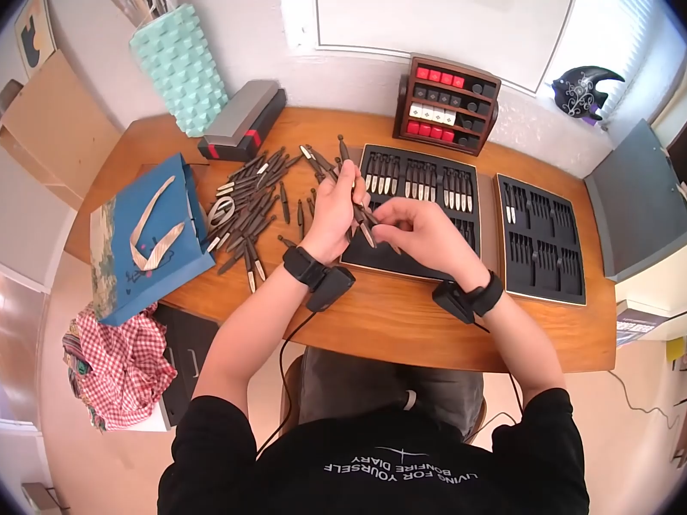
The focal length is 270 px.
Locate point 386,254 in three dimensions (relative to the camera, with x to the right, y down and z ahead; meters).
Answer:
(0.064, -0.005, 0.390)

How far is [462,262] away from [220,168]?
1.555ft

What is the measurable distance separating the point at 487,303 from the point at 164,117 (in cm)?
92.6

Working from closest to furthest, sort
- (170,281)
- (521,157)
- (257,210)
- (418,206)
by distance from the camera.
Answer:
(418,206) → (170,281) → (257,210) → (521,157)

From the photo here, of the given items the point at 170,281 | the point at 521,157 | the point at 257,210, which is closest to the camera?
the point at 170,281

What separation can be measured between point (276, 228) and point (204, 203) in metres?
0.163

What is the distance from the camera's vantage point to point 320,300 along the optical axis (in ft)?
1.127

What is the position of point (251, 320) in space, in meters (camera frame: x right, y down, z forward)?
(-0.114, 0.079, 0.311)

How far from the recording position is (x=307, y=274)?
337mm

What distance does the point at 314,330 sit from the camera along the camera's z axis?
1.212ft

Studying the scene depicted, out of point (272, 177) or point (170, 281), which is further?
point (272, 177)

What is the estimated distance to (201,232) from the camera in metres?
0.433

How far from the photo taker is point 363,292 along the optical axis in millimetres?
396

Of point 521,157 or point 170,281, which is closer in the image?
point 170,281

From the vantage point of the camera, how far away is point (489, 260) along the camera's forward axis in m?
0.394

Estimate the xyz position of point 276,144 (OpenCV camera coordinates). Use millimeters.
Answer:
(-138, -235, 500)

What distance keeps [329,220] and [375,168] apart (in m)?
0.186

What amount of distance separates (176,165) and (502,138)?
72.0 centimetres

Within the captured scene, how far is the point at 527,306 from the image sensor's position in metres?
0.358

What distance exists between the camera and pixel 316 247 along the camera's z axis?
0.330 m

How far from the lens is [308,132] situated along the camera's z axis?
51.7 centimetres

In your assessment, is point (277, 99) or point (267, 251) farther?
point (277, 99)

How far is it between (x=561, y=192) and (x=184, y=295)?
2.674ft
